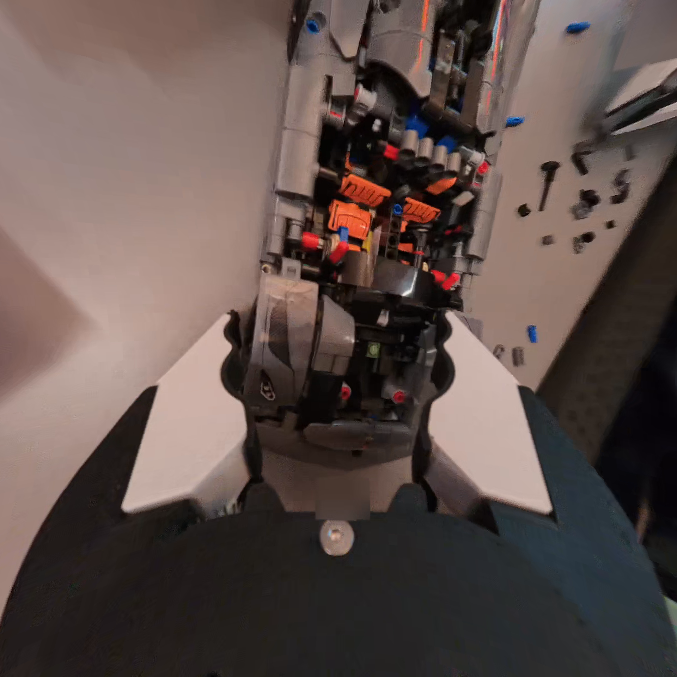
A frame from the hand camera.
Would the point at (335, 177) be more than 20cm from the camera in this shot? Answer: no
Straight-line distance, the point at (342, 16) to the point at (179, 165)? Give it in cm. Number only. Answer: 9.4
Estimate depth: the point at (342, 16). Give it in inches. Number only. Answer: 4.3
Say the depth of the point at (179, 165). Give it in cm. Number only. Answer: 14.0
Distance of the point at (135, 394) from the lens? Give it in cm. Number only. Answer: 13.8
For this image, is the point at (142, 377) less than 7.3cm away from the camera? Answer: no
